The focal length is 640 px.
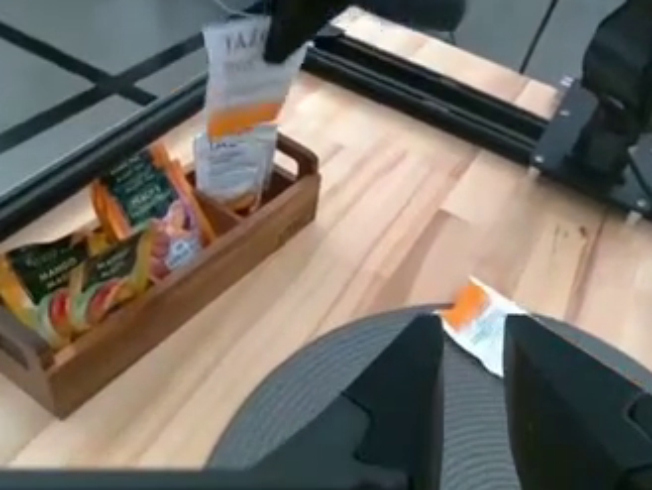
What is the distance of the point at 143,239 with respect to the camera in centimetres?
40.5

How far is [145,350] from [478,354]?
22.5 cm

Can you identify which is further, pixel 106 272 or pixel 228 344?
pixel 228 344

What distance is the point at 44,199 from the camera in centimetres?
51.3

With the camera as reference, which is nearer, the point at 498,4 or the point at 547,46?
the point at 547,46

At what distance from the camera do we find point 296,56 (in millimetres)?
396

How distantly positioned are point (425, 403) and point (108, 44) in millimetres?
2448

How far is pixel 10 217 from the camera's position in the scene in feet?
1.625

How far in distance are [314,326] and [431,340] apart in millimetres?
377

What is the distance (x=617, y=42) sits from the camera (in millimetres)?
517

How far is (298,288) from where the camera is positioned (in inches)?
19.28

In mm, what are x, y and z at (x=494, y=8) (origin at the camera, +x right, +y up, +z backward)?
(801, 1122, -2950)

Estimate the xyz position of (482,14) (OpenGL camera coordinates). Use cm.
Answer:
(72.9, 107.0, -289.6)

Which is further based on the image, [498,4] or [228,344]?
[498,4]

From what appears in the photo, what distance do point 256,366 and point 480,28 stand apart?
2678mm

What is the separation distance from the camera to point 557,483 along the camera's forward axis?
0.240 feet

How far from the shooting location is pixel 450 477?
0.391 meters
